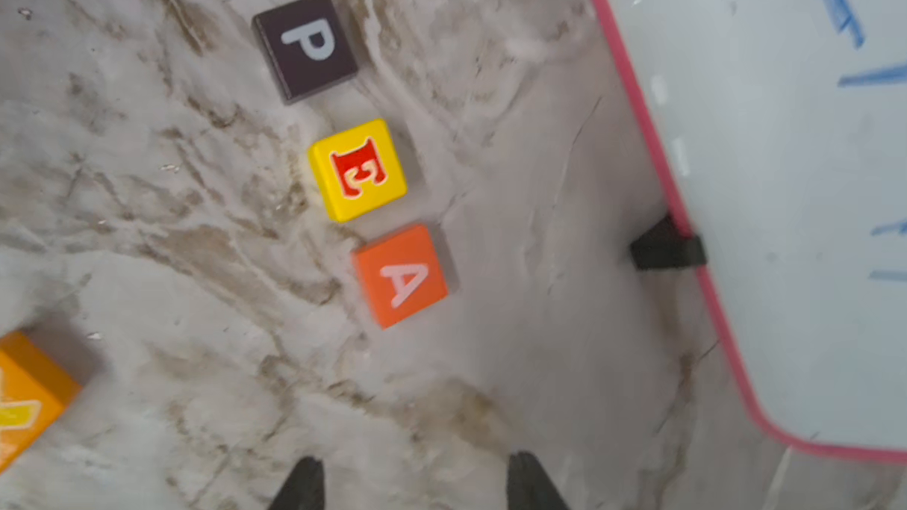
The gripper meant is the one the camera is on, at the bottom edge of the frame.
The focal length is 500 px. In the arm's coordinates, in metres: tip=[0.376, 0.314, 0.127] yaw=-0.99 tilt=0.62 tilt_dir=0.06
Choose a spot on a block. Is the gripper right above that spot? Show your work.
Block: pixel (12, 390)
Where the gripper would land: (328, 350)
Offset right in the image ≈ -0.096 m
Offset up in the image ≈ 0.000 m
Image right, in the arm's axes = (cos(yaw), sin(yaw)) = (cos(-0.99), sin(-0.99)) = (0.549, -0.836)
Image up, in the arm's axes = (-sin(yaw), cos(yaw)) = (0.836, 0.549)
Move = offset right × image right + offset up × image up = -0.096 × (0.549, -0.836) + 0.000 × (0.836, 0.549) = (-0.053, 0.080) m
Goal = tip + move = (0.376, 0.314) + (-0.053, 0.080) = (0.323, 0.394) m
Length of the move = √((-0.053)² + 0.080²) = 0.096 m
Lined up (within 0.02 m)? 0.096 ≥ 0.02, so no
